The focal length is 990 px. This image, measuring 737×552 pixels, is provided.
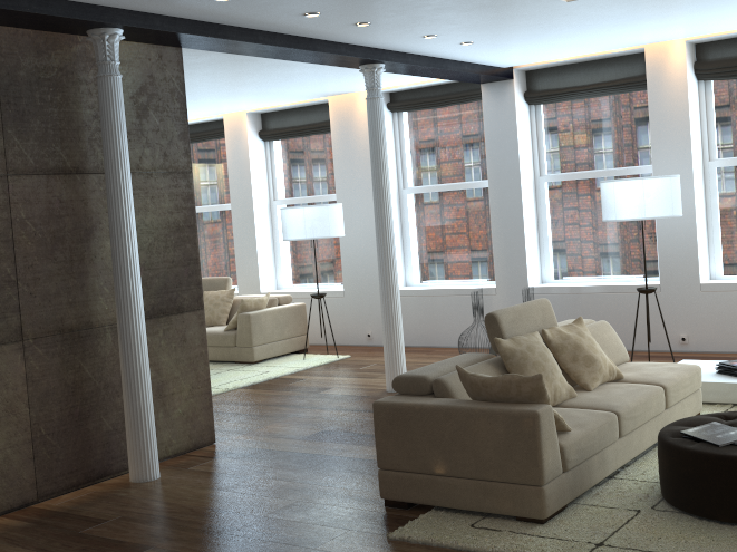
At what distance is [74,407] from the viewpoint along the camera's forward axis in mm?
6314

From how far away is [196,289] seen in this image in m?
7.20

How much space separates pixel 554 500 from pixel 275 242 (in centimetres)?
851

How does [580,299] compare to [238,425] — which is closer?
[238,425]

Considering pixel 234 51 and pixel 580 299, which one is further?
pixel 580 299

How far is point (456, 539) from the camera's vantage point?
188 inches

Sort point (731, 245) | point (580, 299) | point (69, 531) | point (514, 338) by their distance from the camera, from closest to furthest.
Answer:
1. point (69, 531)
2. point (514, 338)
3. point (731, 245)
4. point (580, 299)

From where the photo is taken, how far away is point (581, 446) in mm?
5198

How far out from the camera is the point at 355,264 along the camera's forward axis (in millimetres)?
11889

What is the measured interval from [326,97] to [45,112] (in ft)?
19.8

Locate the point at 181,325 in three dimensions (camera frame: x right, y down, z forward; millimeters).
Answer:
(-1335, 349, 7074)

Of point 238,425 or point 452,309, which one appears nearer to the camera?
point 238,425

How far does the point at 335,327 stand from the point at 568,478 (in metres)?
7.24

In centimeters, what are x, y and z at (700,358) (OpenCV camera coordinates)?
(311, 77, 926)

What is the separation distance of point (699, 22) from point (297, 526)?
566 centimetres

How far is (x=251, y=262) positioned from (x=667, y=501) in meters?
8.52

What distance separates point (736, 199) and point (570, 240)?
5.87 ft

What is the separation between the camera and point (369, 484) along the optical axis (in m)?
5.91

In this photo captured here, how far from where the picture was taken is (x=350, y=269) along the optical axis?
1194 centimetres

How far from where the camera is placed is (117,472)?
6586 millimetres

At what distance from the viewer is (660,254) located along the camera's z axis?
382 inches

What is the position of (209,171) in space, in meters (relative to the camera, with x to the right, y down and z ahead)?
(-2.20, -1.45, 13.65)

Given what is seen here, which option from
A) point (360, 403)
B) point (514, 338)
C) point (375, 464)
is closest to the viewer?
point (514, 338)
